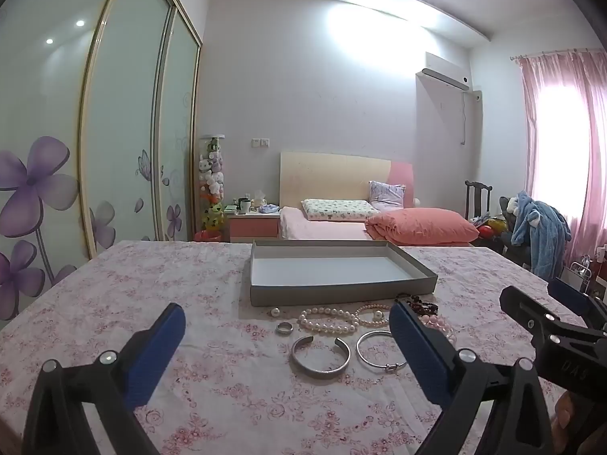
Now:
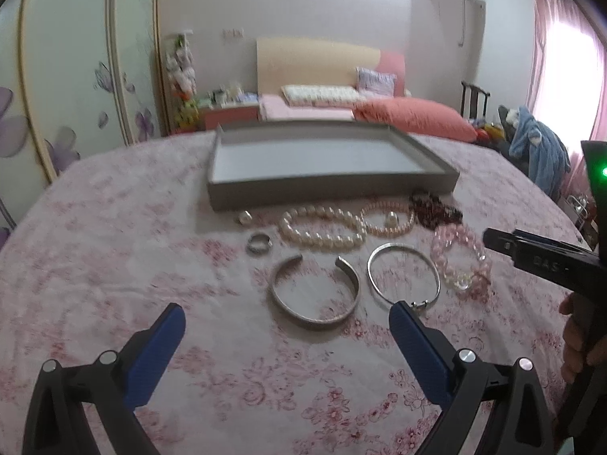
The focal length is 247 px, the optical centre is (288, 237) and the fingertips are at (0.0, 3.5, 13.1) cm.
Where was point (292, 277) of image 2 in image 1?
[305, 349]
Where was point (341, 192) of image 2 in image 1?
[344, 297]
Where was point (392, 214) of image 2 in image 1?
[378, 312]
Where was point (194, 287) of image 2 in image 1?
[239, 350]
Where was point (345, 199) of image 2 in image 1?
[346, 302]
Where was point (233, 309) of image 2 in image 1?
[266, 364]
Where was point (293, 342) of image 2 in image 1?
[305, 384]
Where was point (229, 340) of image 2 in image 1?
[262, 381]
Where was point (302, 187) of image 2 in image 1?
[316, 293]
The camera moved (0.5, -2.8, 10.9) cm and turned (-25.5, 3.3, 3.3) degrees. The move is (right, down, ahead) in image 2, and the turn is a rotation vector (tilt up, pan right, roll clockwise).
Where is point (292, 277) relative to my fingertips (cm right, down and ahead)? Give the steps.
In image 1: (305, 349)
Lens distortion: too large to triangulate
Depth ≈ 19.1 cm
Right of the camera = (x - centre x) * depth / focal length = (292 - 288) * 19.1 / 247 = 0.3 cm
Down from the camera = (y - centre y) * depth / focal length = (277 - 237) * 19.1 / 247 = 3.1 cm
From the fingertips = (right, down, depth) - fingertips = (0.3, 3.1, 19.1) - (0.0, 3.5, 13.1) = (0.3, -0.4, 6.0) cm
Would closing now pinch that exact spot? no
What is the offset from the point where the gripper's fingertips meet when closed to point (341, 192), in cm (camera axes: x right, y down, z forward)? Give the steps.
In image 1: (344, 297)
Lens distortion: too large to triangulate
Depth ≈ 26.2 cm
Right of the camera ≈ 5.8 cm
Down from the camera ≈ -4.9 cm
From the fingertips = (right, down, depth) - fingertips = (5.8, -4.9, 26.2) - (0.0, 3.5, 13.1) = (5.8, -8.4, 13.1) cm
Would closing now pinch that exact spot? no
